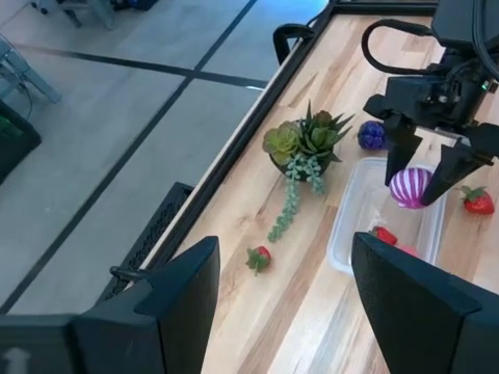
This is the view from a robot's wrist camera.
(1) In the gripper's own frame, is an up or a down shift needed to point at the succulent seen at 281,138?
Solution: Down
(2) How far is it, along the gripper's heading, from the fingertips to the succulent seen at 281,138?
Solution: Roughly 16.3 in
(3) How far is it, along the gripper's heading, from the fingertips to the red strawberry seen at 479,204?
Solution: Roughly 11.9 in
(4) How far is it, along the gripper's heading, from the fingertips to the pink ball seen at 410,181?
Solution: Roughly 10.8 in
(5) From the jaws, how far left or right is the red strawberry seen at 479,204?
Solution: Right: 11.0 in
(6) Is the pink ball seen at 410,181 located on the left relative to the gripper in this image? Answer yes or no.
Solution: No
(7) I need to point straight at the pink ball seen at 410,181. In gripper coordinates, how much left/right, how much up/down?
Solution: Right: 6.7 in, down: 2.7 in
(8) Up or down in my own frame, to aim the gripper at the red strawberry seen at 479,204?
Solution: Down
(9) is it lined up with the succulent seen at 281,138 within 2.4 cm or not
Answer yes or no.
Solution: No
